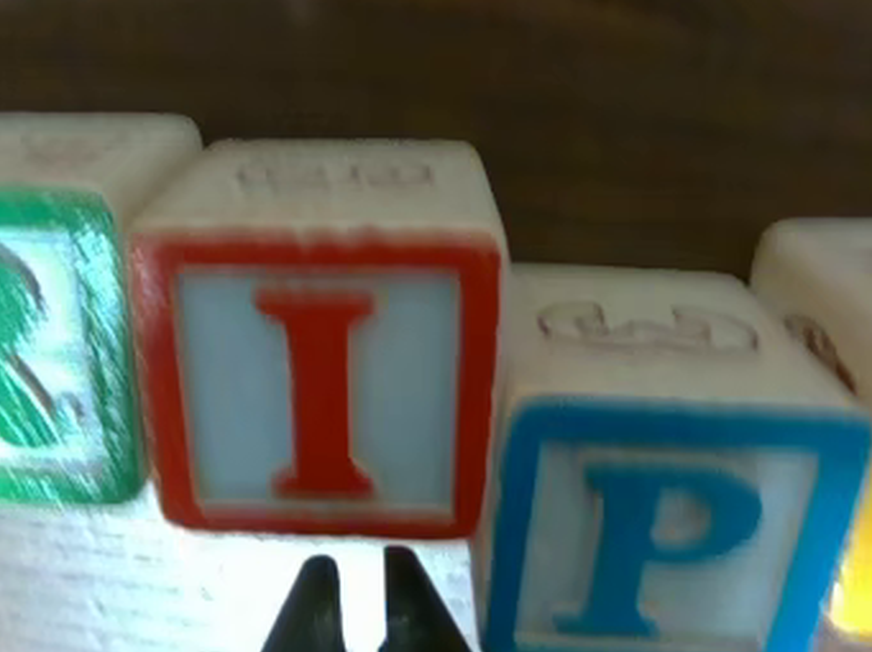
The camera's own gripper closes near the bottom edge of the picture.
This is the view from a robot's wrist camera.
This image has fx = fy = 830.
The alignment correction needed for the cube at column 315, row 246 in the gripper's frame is 0.1 inches to the left and 2.0 inches up.
